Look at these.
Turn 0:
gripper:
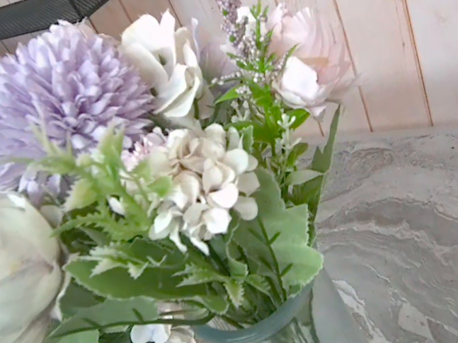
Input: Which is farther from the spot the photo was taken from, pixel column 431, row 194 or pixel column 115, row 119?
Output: That would be pixel column 431, row 194.
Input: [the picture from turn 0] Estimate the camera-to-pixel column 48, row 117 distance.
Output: The depth is 6.5 in.
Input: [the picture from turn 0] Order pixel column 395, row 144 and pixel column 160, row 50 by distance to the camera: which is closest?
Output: It's pixel column 160, row 50.
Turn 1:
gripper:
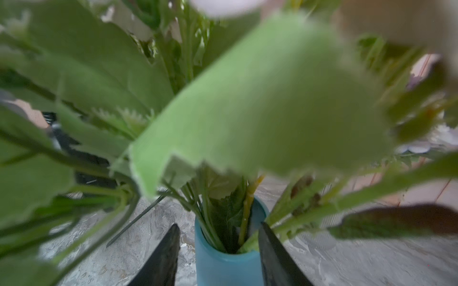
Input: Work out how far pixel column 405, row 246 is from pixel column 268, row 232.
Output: That's roughly 18.1 in.
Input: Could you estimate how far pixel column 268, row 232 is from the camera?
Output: 3.2 in from the camera.
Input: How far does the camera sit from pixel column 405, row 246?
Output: That's 12.8 in.
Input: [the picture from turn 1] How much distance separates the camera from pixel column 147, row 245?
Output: About 13.7 in.
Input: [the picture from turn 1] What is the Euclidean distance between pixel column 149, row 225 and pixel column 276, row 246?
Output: About 15.8 in, straight-line.
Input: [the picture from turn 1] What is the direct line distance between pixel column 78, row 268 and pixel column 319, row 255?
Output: Approximately 18.8 in.
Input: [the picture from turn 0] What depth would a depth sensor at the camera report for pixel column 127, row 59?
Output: Maybe 7.6 in.
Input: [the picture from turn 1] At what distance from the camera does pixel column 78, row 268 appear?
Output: Depth: 12.4 in.
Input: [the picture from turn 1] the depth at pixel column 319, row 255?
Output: Roughly 12.4 in from the viewpoint.
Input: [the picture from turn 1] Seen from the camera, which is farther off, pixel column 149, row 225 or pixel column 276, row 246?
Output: Pixel column 149, row 225 is further away.
